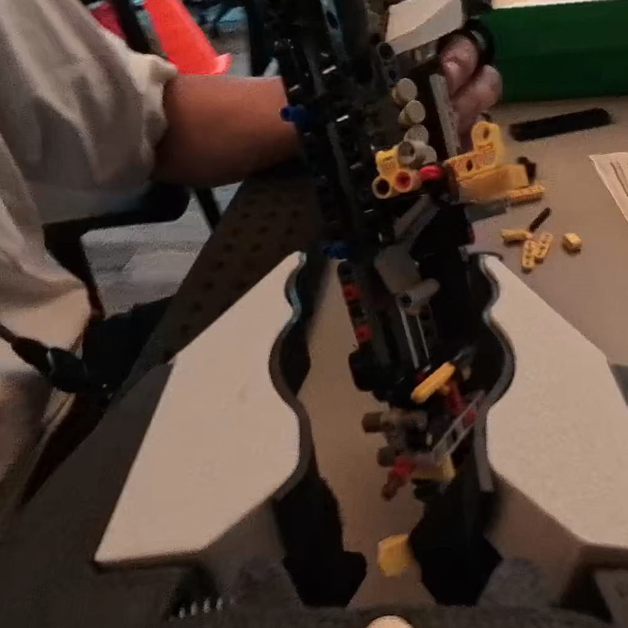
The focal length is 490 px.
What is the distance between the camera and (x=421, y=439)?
17.7cm

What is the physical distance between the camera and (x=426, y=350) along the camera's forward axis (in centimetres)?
18.8

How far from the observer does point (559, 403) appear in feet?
0.254

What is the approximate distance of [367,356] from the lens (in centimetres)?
18.6

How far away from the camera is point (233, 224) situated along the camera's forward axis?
1.381 feet

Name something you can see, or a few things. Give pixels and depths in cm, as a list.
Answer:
- lego assembly [370,205]: 17.2 cm
- green bin [611,33]: 45.6 cm

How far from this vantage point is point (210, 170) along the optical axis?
1.584 feet

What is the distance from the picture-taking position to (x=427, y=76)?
184 millimetres

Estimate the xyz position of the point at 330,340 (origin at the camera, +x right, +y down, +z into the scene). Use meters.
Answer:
(0.015, 0.018, 0.339)

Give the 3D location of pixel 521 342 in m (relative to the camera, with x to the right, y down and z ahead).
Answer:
(0.042, 0.006, 0.092)

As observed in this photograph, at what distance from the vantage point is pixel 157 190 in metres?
0.536
